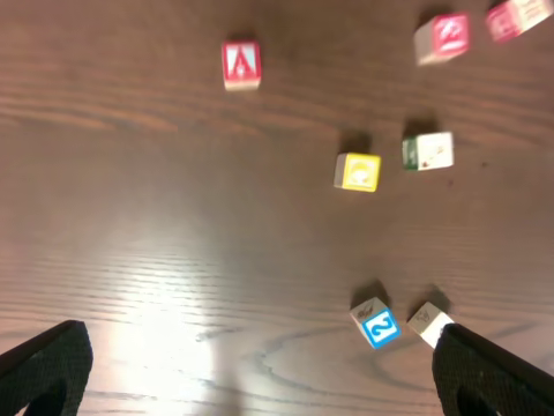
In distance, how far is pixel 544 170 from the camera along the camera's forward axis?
379mm

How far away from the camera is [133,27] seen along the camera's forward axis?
312mm

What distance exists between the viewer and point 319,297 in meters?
0.364

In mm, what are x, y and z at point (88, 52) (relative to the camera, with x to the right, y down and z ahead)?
(-160, -132, 309)

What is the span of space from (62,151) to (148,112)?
0.268 ft

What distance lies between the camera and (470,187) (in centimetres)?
37.1

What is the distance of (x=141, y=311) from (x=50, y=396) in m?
0.278

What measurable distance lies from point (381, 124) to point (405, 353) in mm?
229

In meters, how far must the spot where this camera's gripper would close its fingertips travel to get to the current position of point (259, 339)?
0.282

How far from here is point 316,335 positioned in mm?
369

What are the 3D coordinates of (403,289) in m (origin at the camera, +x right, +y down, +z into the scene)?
(0.124, 0.080, 0.375)

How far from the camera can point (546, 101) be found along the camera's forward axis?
0.371m

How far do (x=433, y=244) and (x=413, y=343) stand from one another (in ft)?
0.339

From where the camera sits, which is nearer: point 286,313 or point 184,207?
point 184,207

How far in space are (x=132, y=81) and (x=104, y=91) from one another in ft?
0.083

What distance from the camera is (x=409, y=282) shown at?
1.230 ft

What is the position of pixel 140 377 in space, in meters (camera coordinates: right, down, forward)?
(-0.131, 0.161, 0.350)

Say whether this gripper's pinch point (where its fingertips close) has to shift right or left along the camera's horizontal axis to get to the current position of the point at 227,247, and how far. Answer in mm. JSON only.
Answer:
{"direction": "left", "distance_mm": 40}

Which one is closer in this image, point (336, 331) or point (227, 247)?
point (227, 247)

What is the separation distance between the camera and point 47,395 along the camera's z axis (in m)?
0.080

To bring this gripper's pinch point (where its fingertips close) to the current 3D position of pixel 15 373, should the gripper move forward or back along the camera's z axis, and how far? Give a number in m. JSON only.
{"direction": "back", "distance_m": 0.028}

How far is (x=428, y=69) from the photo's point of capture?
1.151ft

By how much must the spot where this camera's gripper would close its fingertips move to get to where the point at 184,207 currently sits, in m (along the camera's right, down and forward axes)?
(-0.079, -0.034, 0.241)

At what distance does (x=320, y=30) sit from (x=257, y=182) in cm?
14.5
